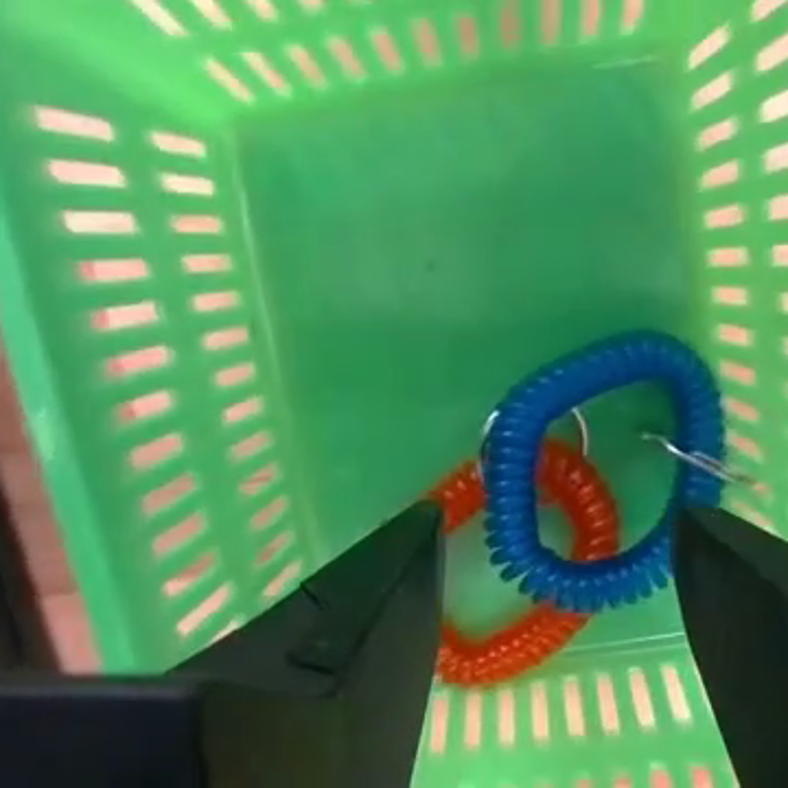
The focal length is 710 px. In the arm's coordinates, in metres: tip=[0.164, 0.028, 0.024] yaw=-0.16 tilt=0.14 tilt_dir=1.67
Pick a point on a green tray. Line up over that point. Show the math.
Green tray: pixel (101, 329)
Spot straight below the gripper: (556, 465)
Error right in the picture: about -0.067 m
Error up in the picture: about 0.030 m
Picture right, in the arm's axes = (cos(yaw), sin(yaw)) = (cos(-0.16), sin(-0.16)) = (0.987, -0.159)
Picture up, in the arm's axes = (-sin(yaw), cos(yaw)) = (0.159, 0.987)
Move = error right * picture right + error up * picture up = -0.067 * (0.987, -0.159) + 0.030 * (0.159, 0.987) = (-0.061, 0.040) m
New position = tip + move = (0.164, 0.028) + (-0.061, 0.040) = (0.103, 0.068) m
Length of the move = sqrt((-0.061)^2 + 0.040^2) = 0.073 m
Lined up already (within 0.02 m)? 0.073 >= 0.02, so no
